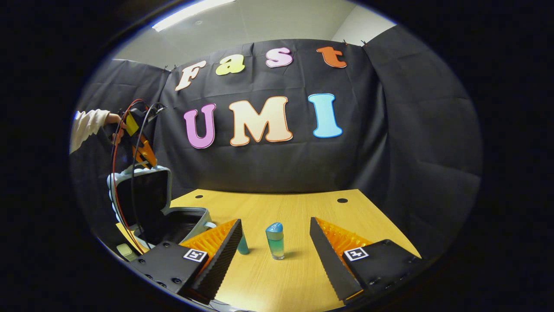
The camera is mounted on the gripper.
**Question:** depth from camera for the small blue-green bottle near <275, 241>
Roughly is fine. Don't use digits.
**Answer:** twenty-seven centimetres

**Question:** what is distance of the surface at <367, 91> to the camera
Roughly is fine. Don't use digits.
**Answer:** sixty-five centimetres

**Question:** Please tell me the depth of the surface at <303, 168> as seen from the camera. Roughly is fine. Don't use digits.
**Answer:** seventy-nine centimetres

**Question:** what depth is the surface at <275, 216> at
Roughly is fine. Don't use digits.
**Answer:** fifty-six centimetres

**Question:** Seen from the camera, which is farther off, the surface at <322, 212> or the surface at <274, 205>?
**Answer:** the surface at <274, 205>

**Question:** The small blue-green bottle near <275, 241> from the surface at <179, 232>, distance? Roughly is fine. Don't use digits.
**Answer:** forty centimetres

